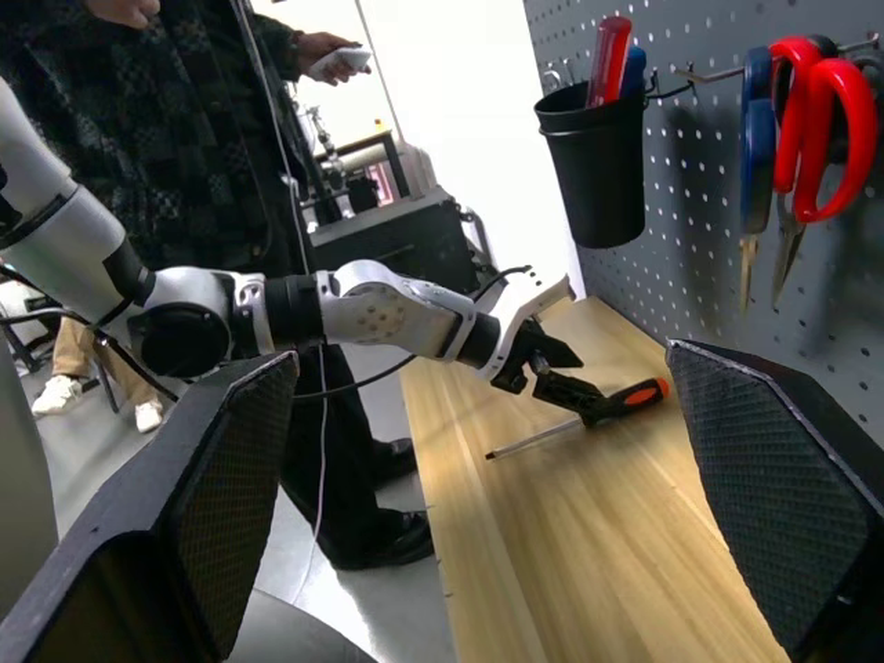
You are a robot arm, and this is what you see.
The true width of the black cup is 6.3 centimetres.
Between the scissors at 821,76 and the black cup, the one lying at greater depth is the black cup.
